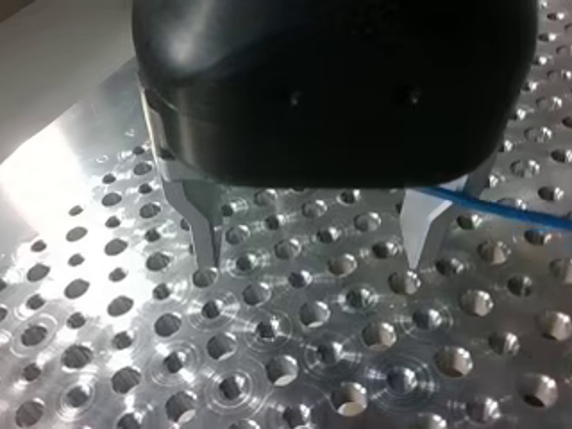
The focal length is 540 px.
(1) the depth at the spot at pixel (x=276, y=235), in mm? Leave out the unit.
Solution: 185
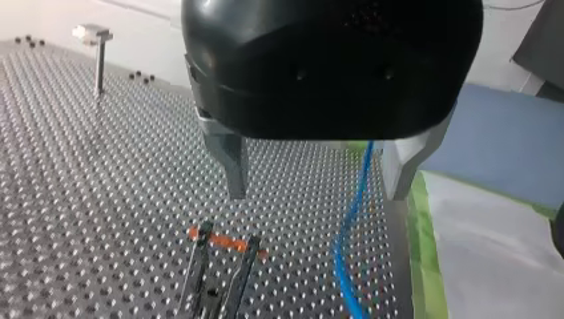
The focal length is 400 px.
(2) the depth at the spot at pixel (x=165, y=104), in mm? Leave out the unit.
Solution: 739
